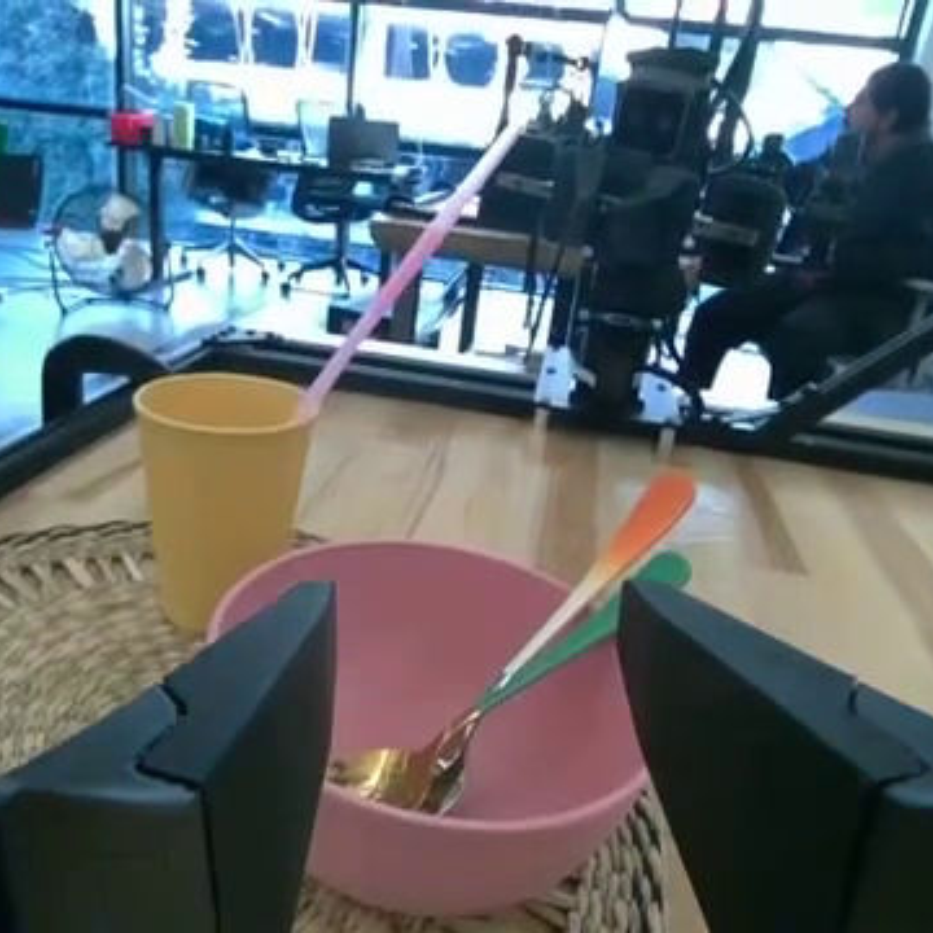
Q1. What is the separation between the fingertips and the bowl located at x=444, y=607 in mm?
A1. 231 millimetres

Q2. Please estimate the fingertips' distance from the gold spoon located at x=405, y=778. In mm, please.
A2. 188 millimetres

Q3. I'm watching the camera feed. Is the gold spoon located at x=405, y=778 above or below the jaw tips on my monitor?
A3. below

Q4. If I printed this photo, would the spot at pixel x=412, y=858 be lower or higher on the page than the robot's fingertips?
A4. lower

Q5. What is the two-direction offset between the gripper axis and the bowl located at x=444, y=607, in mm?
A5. 4 millimetres to the right; 110 millimetres down

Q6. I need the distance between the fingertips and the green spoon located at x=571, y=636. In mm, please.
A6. 202 millimetres

